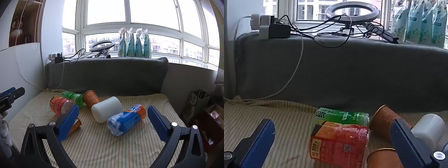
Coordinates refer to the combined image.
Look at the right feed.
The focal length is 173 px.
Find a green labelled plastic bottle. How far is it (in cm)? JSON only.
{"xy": [341, 116], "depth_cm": 35.2}
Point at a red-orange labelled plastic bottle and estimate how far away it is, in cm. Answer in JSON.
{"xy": [339, 146], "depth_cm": 25.8}
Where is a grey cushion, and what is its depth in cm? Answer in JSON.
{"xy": [358, 73], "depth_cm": 48.6}
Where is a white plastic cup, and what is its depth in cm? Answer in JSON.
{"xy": [429, 129], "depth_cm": 29.0}
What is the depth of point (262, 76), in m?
0.49
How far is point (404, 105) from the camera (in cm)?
51.3
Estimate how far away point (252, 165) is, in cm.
7.4
